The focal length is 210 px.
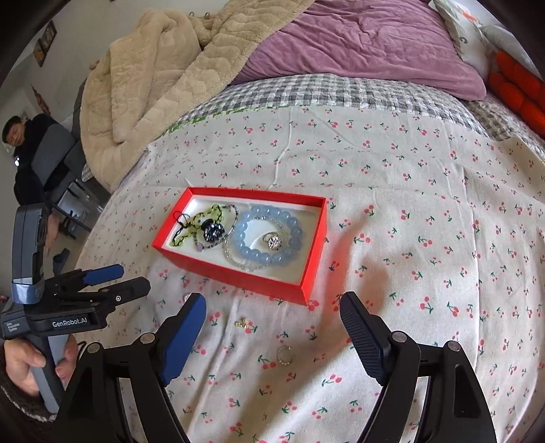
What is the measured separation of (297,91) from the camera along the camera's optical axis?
35.0 cm

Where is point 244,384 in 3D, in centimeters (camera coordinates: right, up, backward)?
(-2.8, -14.1, -16.8)

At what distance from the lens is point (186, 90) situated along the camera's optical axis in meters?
0.472

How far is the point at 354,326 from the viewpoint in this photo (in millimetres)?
89

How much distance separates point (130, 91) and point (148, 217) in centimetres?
54.8

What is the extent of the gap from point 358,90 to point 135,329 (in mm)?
563

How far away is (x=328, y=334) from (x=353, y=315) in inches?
3.71

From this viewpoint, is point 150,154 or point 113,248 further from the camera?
point 150,154

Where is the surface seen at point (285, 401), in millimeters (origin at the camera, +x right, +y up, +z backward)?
(10, -137, -139)

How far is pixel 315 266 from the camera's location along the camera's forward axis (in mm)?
196

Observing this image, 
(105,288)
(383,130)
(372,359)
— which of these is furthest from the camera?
(383,130)

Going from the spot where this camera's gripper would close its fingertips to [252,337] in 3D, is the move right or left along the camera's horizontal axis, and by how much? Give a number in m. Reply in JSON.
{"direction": "left", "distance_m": 0.022}

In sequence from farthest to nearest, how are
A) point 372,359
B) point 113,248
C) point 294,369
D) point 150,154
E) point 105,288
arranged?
point 150,154 > point 113,248 > point 294,369 > point 105,288 > point 372,359

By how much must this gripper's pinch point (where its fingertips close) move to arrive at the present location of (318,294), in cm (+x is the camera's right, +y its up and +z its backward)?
(4.4, -1.8, -7.1)

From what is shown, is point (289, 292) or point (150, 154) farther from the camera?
point (150, 154)

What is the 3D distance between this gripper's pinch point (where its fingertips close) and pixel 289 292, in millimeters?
46

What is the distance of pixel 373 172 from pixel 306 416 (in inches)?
11.24

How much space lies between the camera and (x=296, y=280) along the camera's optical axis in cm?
17.3

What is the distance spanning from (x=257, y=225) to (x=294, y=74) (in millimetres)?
496

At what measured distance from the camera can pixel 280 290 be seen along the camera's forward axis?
0.175 meters

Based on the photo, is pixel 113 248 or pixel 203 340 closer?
pixel 203 340

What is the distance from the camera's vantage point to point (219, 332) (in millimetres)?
203

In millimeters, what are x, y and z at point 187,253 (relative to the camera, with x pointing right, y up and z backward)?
(-96, -16, -220)

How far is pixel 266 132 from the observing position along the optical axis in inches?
13.55

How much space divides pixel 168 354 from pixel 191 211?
8.32 inches

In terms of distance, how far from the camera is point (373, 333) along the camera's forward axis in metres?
0.074

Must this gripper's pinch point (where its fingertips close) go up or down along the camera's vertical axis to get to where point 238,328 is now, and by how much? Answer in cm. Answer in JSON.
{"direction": "down", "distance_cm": 5.5}
